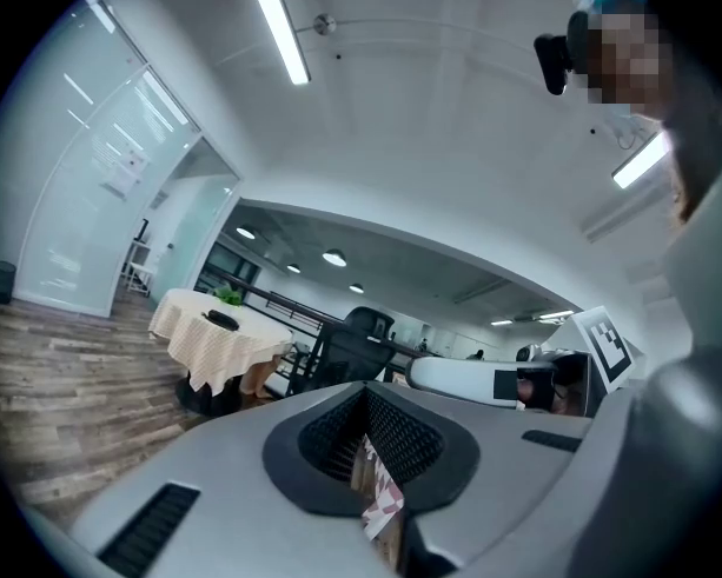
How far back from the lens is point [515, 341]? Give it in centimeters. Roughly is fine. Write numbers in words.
five hundred seventy-seven centimetres

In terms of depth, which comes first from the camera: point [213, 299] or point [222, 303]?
point [222, 303]

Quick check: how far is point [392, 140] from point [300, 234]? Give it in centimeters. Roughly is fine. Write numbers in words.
four hundred sixty-three centimetres

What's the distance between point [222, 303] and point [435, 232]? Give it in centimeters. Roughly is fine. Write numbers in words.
two hundred one centimetres

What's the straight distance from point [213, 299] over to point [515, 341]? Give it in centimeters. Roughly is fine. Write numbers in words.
nine hundred eight centimetres

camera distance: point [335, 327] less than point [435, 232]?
yes

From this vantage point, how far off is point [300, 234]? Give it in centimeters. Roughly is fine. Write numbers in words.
five hundred ninety-seven centimetres

